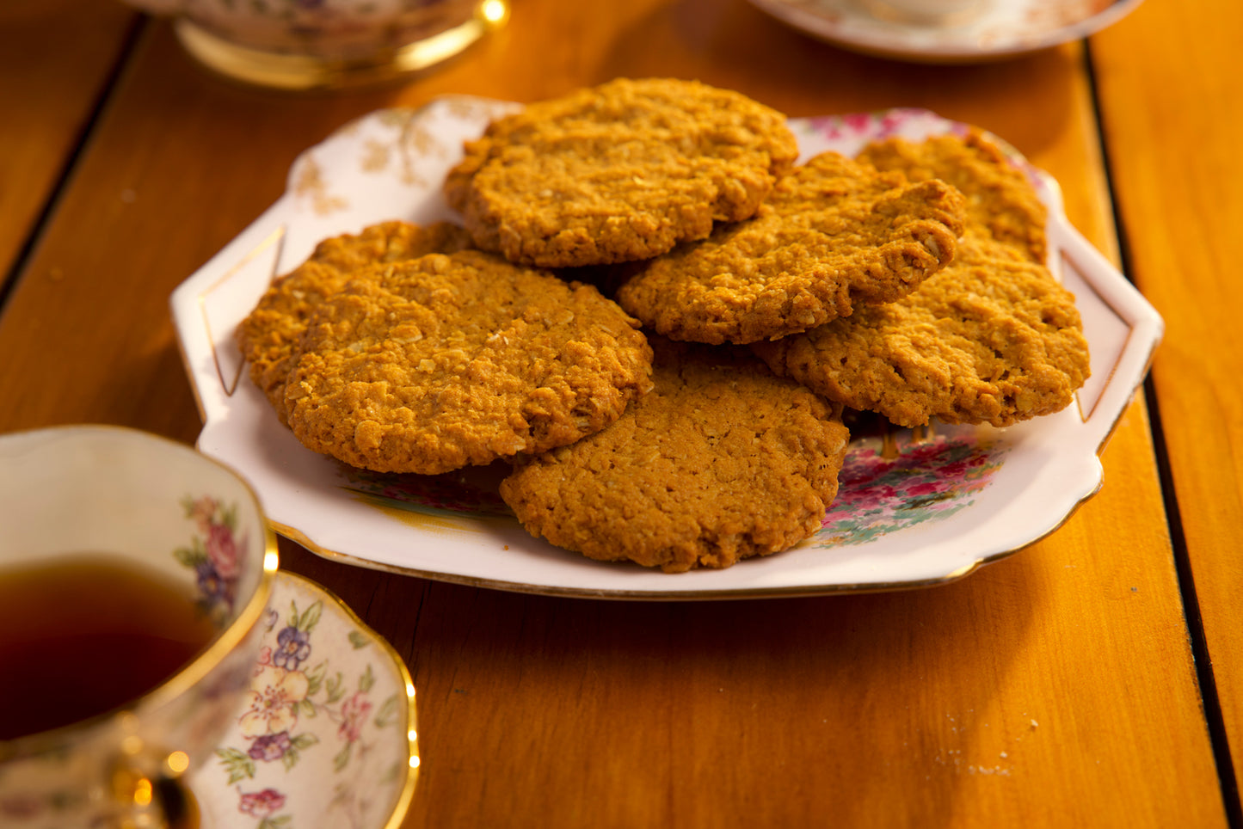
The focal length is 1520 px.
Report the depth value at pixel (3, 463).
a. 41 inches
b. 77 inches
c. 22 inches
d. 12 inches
d. 12 inches
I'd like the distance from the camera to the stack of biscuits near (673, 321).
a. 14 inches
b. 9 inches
a. 14 inches
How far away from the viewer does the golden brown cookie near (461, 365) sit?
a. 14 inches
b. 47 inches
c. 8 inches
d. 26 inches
a. 14 inches
